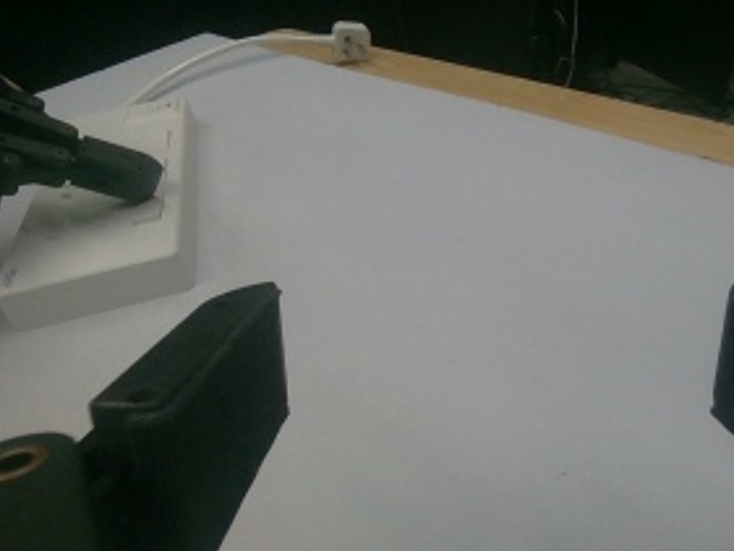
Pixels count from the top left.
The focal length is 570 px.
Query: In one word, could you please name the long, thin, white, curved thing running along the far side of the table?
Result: Cable
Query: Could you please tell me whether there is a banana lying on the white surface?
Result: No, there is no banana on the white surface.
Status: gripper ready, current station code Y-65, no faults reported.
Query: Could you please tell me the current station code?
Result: The current station code is Y-65.
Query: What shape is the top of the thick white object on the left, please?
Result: Its top is roughly rectangular.
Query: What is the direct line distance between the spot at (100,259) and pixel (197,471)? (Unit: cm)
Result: 26.1
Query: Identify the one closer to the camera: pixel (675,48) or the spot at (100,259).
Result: spot at (100,259)
